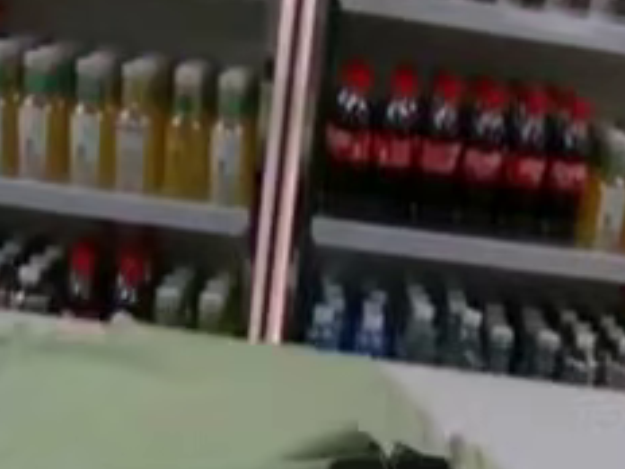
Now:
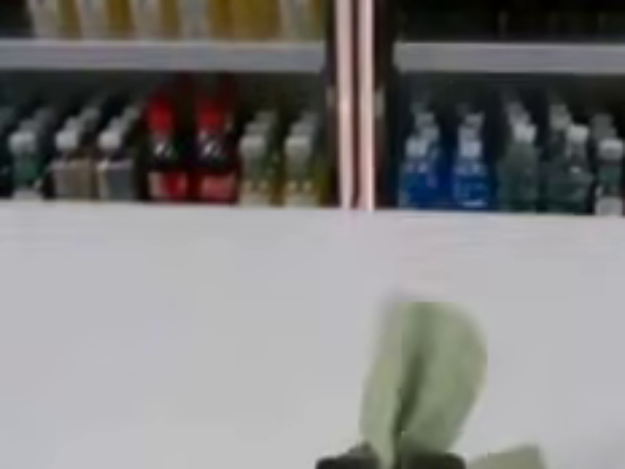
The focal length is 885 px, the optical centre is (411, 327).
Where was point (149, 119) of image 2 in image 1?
[70, 260]
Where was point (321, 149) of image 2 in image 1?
[234, 306]
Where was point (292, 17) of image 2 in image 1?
[221, 184]
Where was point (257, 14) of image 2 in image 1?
[188, 178]
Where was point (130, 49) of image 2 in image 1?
[62, 194]
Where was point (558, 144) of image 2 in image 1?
[455, 325]
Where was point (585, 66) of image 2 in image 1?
[483, 258]
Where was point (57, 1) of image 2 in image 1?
[0, 142]
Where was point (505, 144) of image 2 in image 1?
[406, 320]
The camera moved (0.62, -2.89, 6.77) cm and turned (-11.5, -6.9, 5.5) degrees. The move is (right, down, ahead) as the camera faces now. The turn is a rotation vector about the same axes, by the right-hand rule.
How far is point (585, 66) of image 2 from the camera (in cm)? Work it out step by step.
Match in image 1: (483, 258)
Lens distortion: small
Without the rotation = (483, 258) rotated by (11.5, 6.9, -5.5) degrees = (581, 59)
Shift in y = 59 - 66 = -7 px, too small to triangulate
Estimated depth ≈ 125.1 cm
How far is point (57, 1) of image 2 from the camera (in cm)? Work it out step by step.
Match in image 1: (0, 142)
Lens distortion: small
Without the rotation = (0, 142) rotated by (11.5, 6.9, -5.5) degrees = (79, -3)
Shift in x = 79 - 57 = 22 px
Pixels from centre = 79 - 411 = -332 px
Depth = (focal length × move right - pixels from centre × move ahead) / shift = (885 × 0.62 - (-332) × 6.77) / 22 = (548.7 - (-2247.64)) / 22 = 2796.34 / 22 = 127.1 cm
